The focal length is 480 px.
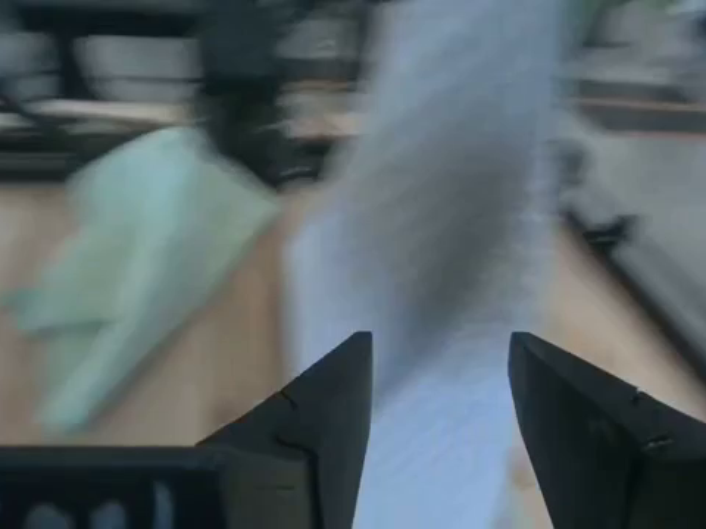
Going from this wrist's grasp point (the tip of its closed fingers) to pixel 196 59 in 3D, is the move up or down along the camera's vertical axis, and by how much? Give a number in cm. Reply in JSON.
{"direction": "up", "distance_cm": 20.3}

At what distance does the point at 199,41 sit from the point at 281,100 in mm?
97

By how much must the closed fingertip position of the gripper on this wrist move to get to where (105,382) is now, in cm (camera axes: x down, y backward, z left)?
(5.2, -19.4, 16.9)

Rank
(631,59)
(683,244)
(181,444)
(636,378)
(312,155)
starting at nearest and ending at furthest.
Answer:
1. (181,444)
2. (636,378)
3. (312,155)
4. (683,244)
5. (631,59)

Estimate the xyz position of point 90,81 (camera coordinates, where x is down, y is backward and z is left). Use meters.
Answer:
(-0.299, -0.820, 0.426)

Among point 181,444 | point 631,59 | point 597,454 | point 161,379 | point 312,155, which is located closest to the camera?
point 597,454

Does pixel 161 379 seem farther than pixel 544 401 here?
Yes

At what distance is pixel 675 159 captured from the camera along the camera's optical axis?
2.768 m

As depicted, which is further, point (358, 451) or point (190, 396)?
point (190, 396)

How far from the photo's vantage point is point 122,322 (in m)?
0.310

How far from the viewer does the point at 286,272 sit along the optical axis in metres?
0.441

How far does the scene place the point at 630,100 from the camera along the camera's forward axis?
11.213 ft

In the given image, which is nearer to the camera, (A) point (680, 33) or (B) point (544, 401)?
(B) point (544, 401)

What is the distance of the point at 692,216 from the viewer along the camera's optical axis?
7.478ft

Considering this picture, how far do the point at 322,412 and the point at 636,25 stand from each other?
203.30 inches

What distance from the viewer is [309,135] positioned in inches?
24.72

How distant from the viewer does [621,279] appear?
477mm

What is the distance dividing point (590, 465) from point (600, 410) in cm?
1.0

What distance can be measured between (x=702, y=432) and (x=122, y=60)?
93.5 centimetres

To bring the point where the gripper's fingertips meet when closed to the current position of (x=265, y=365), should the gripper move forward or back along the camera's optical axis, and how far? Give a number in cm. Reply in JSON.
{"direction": "forward", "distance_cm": 25.7}

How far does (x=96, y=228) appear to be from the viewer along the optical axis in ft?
1.398

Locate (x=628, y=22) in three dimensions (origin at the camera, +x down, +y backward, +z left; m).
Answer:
(-2.155, -4.024, -2.450)

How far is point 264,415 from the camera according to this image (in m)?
0.068

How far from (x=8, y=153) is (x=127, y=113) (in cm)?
15.0

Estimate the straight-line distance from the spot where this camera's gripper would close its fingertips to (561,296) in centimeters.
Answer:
39.8

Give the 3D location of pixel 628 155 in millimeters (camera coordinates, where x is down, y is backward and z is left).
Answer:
(-664, -2745, -1668)

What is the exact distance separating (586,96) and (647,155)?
81.1cm
